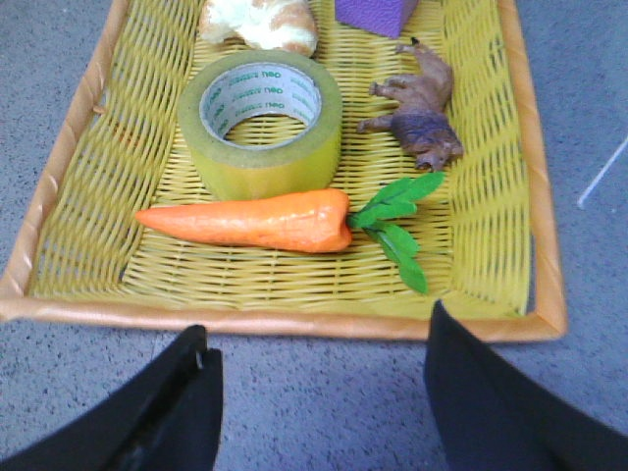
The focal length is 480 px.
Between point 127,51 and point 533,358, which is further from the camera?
point 127,51

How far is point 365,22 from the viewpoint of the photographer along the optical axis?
0.42 metres

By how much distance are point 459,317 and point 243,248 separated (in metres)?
0.14

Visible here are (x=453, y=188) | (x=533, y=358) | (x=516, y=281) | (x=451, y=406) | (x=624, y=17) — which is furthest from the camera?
(x=624, y=17)

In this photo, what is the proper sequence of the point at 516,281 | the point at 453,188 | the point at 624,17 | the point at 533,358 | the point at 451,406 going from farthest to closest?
the point at 624,17 > the point at 453,188 > the point at 533,358 > the point at 516,281 > the point at 451,406

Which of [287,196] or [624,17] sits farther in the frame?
[624,17]

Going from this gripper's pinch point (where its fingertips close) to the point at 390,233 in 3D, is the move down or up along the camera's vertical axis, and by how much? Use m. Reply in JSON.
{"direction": "up", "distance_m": 0.027}

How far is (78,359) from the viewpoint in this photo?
30.2 cm

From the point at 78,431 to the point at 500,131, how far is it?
307mm

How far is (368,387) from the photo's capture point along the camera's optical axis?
292mm

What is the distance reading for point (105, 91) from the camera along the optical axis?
1.105 feet

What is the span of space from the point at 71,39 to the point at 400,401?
41.4 cm

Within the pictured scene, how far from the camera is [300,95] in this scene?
1.156ft

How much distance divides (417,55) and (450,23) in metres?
0.07

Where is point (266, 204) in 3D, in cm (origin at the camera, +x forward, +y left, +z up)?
(29.9, 2.8, 1.2)

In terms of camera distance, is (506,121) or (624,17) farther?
(624,17)

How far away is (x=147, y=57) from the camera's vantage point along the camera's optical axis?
375mm

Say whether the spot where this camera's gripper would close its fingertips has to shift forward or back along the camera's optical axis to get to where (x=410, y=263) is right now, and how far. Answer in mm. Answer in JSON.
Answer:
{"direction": "forward", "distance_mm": 172}

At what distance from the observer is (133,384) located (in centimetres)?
8.6

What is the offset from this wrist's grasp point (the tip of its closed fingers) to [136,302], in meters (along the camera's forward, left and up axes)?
(0.140, 0.095, -0.010)

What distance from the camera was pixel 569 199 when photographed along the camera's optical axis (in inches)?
13.91

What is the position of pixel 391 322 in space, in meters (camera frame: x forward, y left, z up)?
(0.242, -0.040, -0.049)

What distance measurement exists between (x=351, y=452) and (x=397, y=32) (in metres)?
0.33

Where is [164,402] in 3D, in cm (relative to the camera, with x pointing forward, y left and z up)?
(8.2, 2.5, -3.0)

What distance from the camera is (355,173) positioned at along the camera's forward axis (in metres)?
0.36

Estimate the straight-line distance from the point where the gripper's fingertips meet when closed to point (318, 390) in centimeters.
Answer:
18.8

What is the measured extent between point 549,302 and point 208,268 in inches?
7.92
